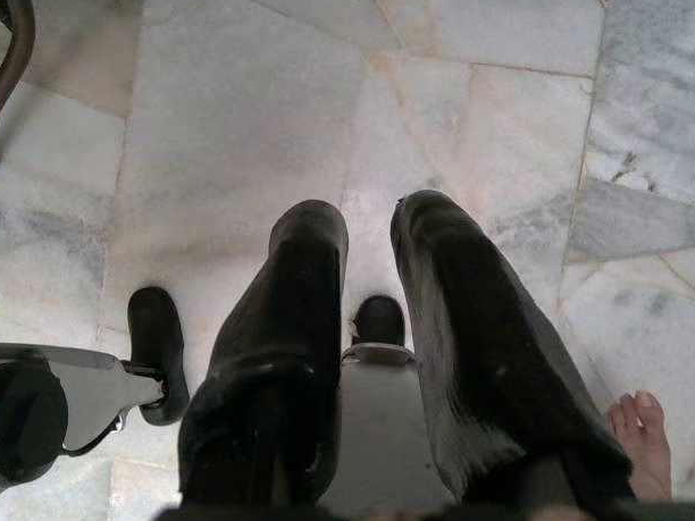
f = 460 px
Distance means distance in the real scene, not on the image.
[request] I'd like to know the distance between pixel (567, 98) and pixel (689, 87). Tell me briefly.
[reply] I get 17.4 centimetres.
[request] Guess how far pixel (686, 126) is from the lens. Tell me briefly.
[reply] It's roughly 64.1 centimetres from the lens.
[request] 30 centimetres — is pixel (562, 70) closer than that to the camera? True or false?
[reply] False.
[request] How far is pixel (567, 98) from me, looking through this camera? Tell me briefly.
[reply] I'd estimate 63.9 centimetres.
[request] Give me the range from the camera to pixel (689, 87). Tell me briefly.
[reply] I'd estimate 63.9 centimetres.
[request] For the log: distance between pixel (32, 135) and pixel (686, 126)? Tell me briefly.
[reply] 93.5 centimetres or so.
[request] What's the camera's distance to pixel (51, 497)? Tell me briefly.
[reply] Estimated at 67.8 centimetres.
